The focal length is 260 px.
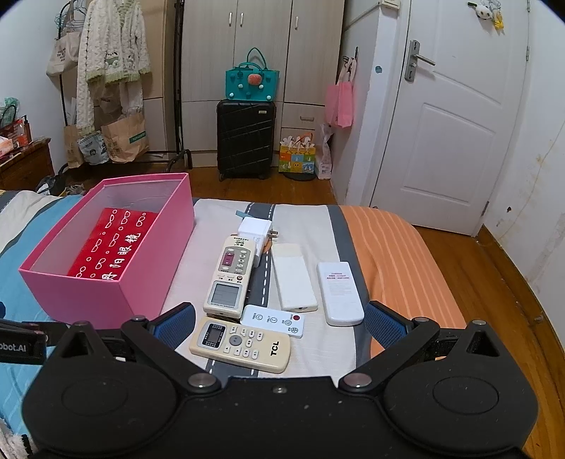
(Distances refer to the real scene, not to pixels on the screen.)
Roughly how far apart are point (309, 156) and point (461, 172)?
102.8 cm

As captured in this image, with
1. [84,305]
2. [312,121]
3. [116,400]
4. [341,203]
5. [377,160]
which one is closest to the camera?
[116,400]

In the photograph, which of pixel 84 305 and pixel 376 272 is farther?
pixel 376 272

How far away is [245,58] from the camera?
54.16 inches

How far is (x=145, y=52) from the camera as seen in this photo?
122.4 cm

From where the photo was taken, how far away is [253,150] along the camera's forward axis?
5.274 feet

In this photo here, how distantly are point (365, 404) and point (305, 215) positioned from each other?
0.543 meters

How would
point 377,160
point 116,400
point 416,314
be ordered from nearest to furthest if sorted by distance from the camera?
point 116,400 → point 416,314 → point 377,160

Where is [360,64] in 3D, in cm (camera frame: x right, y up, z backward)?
(43.2, 96.2, -110.2)

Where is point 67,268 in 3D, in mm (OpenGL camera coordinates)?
(-373, -39, -357)

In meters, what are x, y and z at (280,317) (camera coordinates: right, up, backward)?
(0.003, -0.098, -0.353)

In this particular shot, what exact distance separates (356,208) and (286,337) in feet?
1.368

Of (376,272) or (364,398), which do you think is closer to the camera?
(364,398)

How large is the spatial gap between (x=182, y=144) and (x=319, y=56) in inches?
45.15

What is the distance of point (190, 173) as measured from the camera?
1.765 metres

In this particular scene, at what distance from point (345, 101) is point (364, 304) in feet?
4.110

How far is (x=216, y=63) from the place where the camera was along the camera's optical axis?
1.378 metres

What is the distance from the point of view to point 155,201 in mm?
487

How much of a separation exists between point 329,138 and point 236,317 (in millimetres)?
1648

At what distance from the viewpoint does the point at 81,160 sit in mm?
1439

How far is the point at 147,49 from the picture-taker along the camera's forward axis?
127.0 cm

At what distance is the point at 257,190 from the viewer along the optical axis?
1629mm

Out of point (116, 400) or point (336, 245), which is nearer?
point (116, 400)
